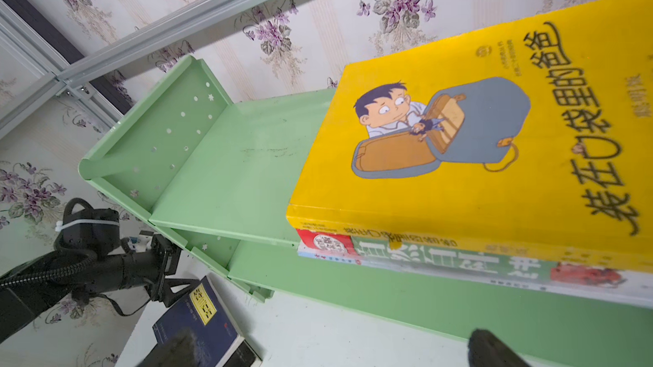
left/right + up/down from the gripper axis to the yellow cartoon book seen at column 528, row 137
right 0.101 metres, up 0.044 metres

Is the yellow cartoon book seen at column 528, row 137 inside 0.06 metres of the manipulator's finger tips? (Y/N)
N

